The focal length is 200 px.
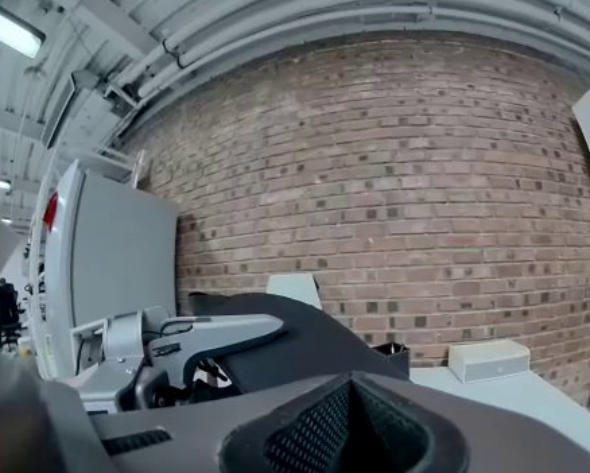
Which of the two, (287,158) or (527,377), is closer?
(527,377)

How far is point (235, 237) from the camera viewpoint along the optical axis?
987 mm

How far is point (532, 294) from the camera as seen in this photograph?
408 millimetres

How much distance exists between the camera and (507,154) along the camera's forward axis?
539 millimetres

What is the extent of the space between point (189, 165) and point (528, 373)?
1.873 meters

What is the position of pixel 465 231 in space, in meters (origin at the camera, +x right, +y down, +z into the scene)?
(0.608, -0.044, 0.576)

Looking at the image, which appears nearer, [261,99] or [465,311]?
[465,311]

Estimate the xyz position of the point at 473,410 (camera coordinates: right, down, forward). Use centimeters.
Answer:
(6.1, 6.2, 3.8)

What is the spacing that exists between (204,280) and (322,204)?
709 millimetres

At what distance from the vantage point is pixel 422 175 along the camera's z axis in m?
0.680

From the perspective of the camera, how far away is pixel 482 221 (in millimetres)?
552

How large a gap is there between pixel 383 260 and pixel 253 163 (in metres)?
0.759

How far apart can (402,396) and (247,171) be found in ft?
3.534

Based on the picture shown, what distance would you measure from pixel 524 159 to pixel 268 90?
4.315 feet

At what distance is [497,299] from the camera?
475mm

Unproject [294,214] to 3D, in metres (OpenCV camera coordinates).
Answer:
(-0.004, -0.091, 0.873)

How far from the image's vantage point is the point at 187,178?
4.021 feet

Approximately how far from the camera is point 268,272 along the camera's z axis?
87.9 cm

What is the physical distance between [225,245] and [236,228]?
3.97 inches

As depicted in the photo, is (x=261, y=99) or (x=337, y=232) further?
(x=261, y=99)

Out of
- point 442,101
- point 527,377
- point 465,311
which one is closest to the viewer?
point 527,377

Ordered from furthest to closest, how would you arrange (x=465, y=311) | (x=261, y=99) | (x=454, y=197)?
(x=261, y=99)
(x=454, y=197)
(x=465, y=311)

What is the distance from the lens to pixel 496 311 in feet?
1.534
